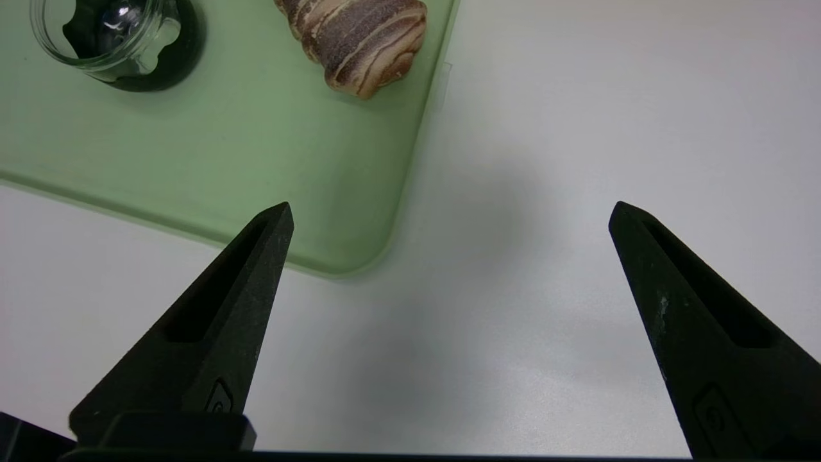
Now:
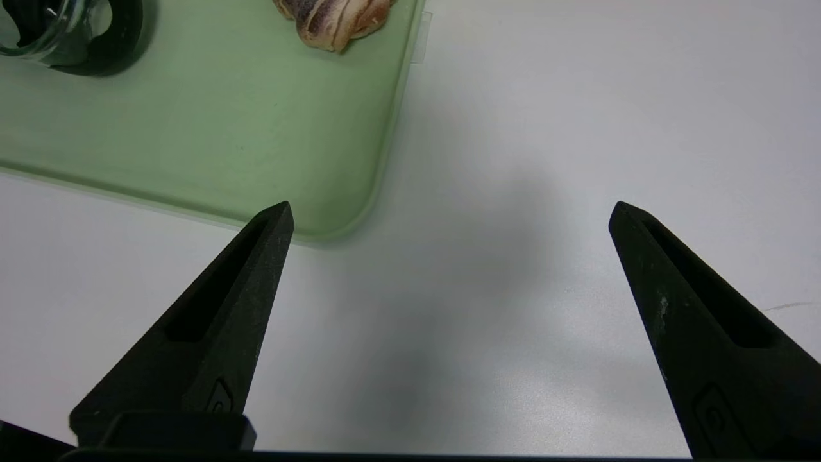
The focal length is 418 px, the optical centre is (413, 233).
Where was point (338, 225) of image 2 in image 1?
[357, 261]
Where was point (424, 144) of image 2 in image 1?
[440, 190]
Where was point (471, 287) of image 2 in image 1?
[477, 325]
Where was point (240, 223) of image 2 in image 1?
hidden
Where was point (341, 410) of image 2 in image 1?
[353, 431]
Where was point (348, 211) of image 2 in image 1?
[367, 248]
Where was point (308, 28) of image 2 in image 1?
[335, 78]
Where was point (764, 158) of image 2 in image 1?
[753, 222]
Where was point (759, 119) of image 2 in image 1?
[750, 185]
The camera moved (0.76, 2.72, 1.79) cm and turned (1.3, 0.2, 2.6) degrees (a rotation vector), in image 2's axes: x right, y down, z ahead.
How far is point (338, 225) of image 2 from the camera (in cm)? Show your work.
Same point in image 1: (357, 261)
Lens distortion: small
Corrected for the turn = (357, 261) rotated by (-1.3, -0.2, -2.6) degrees = (357, 273)
Shift in y = 273 − 225 = 48 px
Pixels from centre = 273 − 233 = 40 px
Depth = (focal length × move down − pixels from centre × move ahead) ÷ shift = (418 × 2.72 − 40 × 1.79) ÷ 48 = (1136.96 − 71.6) ÷ 48 = 1065.36 ÷ 48 = 22.2 cm
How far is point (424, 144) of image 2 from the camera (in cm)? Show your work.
Same point in image 1: (440, 190)
Lens distortion: small
Corrected for the turn = (440, 190) rotated by (-1.3, -0.2, -2.6) degrees = (437, 198)
Shift in y = 198 − 144 = 54 px
Pixels from centre = 198 − 233 = -35 px
Depth = (focal length × move down − pixels from centre × move ahead) ÷ shift = (418 × 2.72 − (-35) × 1.79) ÷ 54 = (1136.96 − (-62.65)) ÷ 54 = 1199.61 ÷ 54 = 22.2 cm
